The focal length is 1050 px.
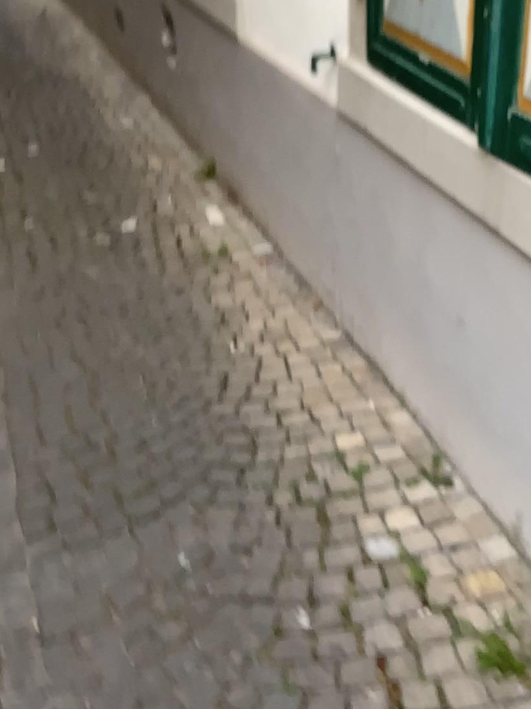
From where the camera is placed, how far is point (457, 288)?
7.77 ft

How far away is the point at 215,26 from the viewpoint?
4.32 metres

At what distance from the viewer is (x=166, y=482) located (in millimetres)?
2638

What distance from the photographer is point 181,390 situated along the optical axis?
9.96 ft

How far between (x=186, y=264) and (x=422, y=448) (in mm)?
1555

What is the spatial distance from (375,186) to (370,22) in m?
0.44

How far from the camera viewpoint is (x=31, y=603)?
228 centimetres

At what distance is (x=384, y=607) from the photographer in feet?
7.08

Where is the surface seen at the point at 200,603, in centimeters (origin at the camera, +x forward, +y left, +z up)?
(224, 13, -52)

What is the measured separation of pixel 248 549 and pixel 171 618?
0.25 m

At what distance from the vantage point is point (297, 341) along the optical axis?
3.23 meters

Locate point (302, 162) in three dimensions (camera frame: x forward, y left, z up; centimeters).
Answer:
(344, -12, 64)

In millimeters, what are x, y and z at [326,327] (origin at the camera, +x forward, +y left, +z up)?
(3300, -193, 86)

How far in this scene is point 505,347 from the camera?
7.10ft

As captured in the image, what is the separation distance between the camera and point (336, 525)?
2.41 meters
